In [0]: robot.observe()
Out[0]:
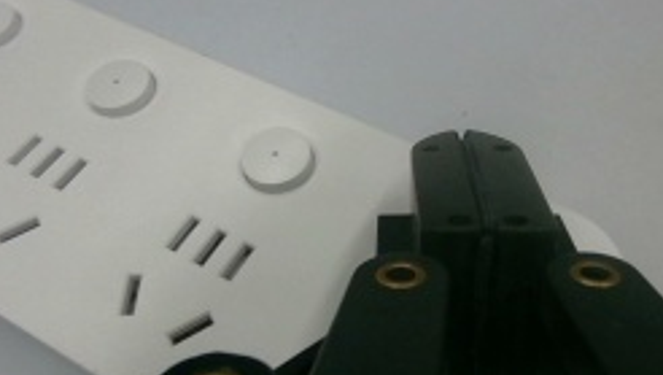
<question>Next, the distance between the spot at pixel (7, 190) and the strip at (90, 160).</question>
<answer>About 1.6 cm, straight-line.</answer>
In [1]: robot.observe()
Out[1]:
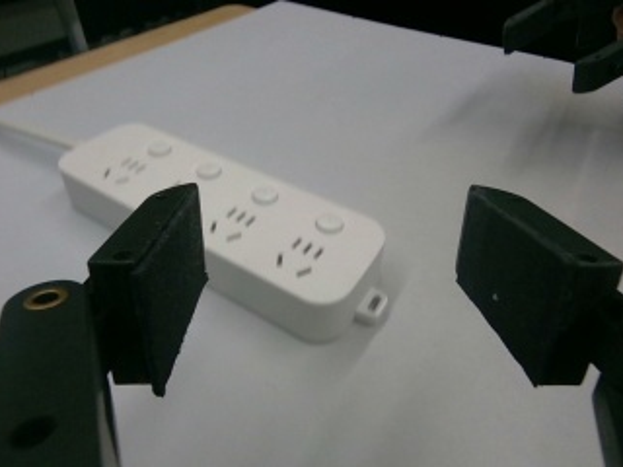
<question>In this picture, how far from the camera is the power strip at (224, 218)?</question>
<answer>22.4 cm or so.</answer>
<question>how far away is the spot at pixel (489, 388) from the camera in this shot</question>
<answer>I'd say 19.0 cm.</answer>
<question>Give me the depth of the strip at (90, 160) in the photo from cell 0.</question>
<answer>Estimated at 12.8 cm.</answer>
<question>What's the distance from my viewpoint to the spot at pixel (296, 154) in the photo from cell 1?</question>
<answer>It's 32.7 cm away.</answer>
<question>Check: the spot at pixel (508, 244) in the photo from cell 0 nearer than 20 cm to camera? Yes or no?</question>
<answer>Yes.</answer>
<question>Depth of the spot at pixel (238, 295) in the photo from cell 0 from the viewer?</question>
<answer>10.6 cm, roughly.</answer>
